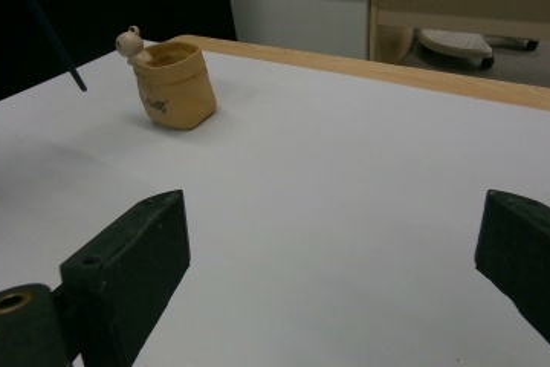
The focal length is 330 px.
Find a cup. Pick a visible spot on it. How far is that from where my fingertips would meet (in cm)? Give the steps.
Where the fingertips would meet: at (328, 202), depth: about 11.2 cm
Cup: at (173, 87), depth: about 34.4 cm
Forward = object depth - fingertip depth = 34.4 - 11.2 = 23.2 cm
Right of the fingertips: about -14.3 cm
Down from the fingertips: about -10.5 cm
Total distance = sqrt(forward^2 + right^2 + down^2) = sqrt(23.2^2 + (-14.3)^2 + (-10.5)^2) = 29.2 cm
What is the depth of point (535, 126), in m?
0.321
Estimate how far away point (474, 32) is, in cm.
127.3
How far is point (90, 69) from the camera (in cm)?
55.9
